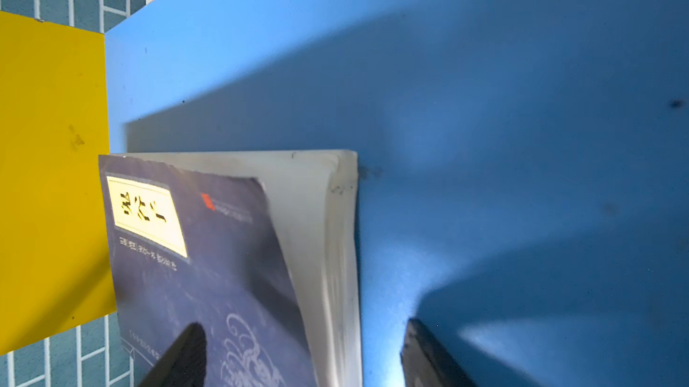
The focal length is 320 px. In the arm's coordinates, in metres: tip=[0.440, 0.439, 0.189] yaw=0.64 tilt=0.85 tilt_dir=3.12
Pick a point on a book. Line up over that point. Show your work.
Book: pixel (230, 230)
Where the gripper would land: (294, 338)
Offset right in the picture ≈ -0.023 m
Offset up in the picture ≈ 0.027 m
Picture right, in the arm's axes = (cos(yaw), sin(yaw)) = (cos(0.64), sin(0.64)) = (0.802, 0.597)
Picture up, in the arm's axes = (-sin(yaw), cos(yaw)) = (-0.597, 0.802)
Move = offset right × picture right + offset up × picture up = -0.023 × (0.802, 0.597) + 0.027 × (-0.597, 0.802) = (-0.035, 0.008) m
Target = tip + move = (0.440, 0.439) + (-0.035, 0.008) = (0.405, 0.447) m
Distance to move = √((-0.035)² + 0.008²) = 0.036 m
Lined up before moving (within 0.02 m)? 0.036 ≥ 0.02, so no
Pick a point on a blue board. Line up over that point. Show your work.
Blue board: pixel (484, 22)
Where the gripper would land: (294, 338)
Offset right in the picture ≈ 0.047 m
Offset up in the picture ≈ 0.081 m
Picture right, in the arm's axes = (cos(yaw), sin(yaw)) = (cos(0.64), sin(0.64)) = (0.802, 0.597)
Picture up, in the arm's axes = (-sin(yaw), cos(yaw)) = (-0.597, 0.802)
Move = offset right × picture right + offset up × picture up = 0.047 × (0.802, 0.597) + 0.081 × (-0.597, 0.802) = (-0.011, 0.093) m
Target = tip + move = (0.440, 0.439) + (-0.011, 0.093) = (0.429, 0.532) m
Distance to move = √((-0.011)² + 0.093²) = 0.094 m
Lined up before moving (within 0.02 m)? 0.094 ≥ 0.02, so no
